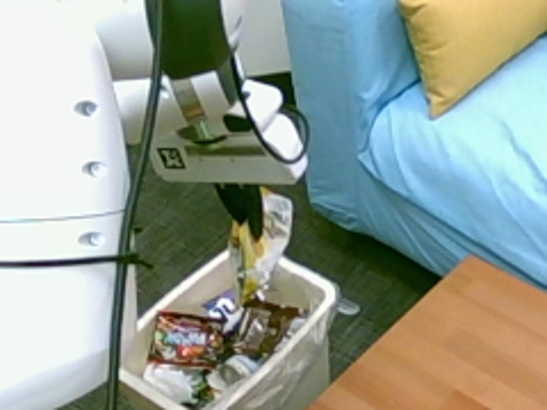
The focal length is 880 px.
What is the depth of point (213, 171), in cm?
106.9
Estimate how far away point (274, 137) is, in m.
1.00
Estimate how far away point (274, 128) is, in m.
1.01
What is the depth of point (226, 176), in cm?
106.7
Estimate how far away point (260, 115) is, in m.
0.98
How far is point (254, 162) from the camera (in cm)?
103.5
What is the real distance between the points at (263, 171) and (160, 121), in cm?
18.2
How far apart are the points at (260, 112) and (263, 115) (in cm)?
0.4
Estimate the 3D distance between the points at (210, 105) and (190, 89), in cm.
2.7
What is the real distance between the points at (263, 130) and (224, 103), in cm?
10.1
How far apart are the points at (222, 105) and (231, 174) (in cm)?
17.5
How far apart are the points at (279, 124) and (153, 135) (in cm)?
17.0
